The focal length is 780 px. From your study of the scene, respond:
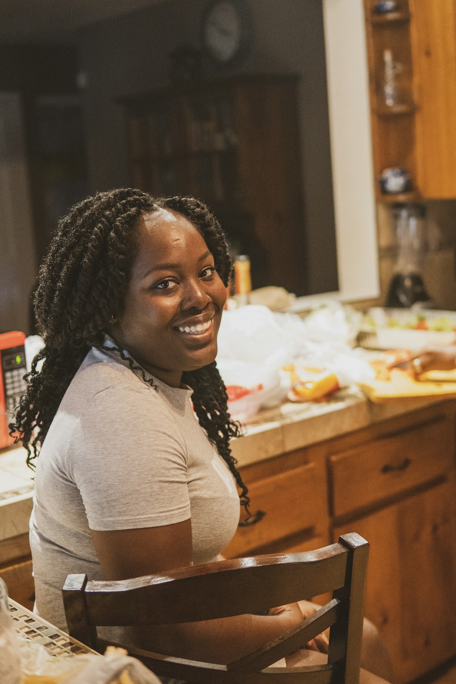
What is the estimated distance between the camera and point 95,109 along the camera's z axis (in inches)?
207

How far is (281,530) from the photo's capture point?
6.71 ft

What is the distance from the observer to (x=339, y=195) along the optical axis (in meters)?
3.50

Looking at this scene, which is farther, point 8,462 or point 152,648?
point 8,462

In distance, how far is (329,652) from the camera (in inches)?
44.1

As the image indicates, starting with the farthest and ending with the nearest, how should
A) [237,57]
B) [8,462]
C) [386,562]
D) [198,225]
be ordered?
[237,57]
[386,562]
[8,462]
[198,225]

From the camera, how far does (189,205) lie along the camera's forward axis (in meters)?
1.40

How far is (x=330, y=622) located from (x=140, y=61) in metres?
4.75

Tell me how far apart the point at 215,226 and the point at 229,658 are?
74 cm

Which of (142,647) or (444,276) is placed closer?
(142,647)

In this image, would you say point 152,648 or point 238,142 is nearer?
point 152,648

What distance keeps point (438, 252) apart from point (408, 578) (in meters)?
1.67

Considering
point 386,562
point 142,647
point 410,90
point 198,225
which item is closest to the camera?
point 142,647

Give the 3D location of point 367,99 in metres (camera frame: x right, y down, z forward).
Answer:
(0.59, -1.03, 3.34)

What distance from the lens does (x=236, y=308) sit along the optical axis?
260 centimetres

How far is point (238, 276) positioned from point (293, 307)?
0.41m

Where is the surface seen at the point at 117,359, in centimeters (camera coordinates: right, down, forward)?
(-18, 3, 128)

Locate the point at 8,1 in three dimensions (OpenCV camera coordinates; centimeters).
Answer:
(-120, -186, 430)

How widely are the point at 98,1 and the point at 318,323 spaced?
9.67 ft

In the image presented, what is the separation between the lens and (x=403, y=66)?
3.19 m

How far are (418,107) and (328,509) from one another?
181 cm

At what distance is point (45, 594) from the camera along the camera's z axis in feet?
4.20

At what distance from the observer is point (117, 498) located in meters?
1.12
